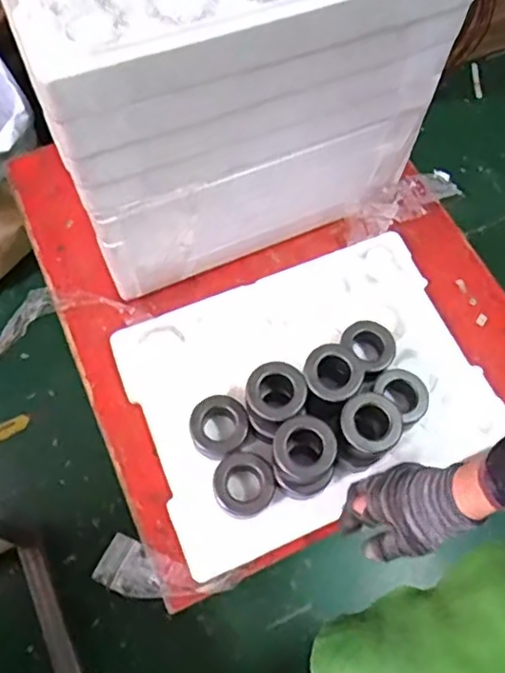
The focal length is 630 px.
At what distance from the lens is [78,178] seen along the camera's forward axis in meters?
0.54

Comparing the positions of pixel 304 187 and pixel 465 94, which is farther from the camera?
pixel 465 94

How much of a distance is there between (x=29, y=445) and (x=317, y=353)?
86.5cm

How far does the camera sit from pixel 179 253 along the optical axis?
697mm

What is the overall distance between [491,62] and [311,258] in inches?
59.37

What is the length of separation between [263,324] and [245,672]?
31.75 inches

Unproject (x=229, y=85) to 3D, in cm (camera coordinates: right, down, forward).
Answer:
(-1.9, -21.0, 51.3)

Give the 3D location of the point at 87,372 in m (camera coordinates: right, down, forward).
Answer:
(-0.189, 0.040, 0.736)

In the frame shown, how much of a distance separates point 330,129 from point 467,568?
453mm

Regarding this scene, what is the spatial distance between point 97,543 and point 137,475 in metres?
0.68

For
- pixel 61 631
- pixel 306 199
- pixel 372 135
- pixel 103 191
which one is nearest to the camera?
pixel 103 191

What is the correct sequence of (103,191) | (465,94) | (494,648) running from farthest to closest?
1. (465,94)
2. (103,191)
3. (494,648)

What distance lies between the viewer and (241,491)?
672 millimetres

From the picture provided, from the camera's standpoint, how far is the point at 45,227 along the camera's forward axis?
79.9cm

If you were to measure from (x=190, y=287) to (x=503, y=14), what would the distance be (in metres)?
1.35

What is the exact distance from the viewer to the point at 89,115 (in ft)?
1.52

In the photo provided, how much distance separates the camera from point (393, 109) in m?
0.65

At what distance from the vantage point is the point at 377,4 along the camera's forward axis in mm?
486

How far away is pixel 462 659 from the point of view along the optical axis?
51.1 cm

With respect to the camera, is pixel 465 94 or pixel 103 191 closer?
pixel 103 191

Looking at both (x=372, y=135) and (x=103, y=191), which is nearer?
(x=103, y=191)

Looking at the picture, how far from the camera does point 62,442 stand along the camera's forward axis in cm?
133.3

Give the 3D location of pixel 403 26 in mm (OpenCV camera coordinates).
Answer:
(133, -273, 535)
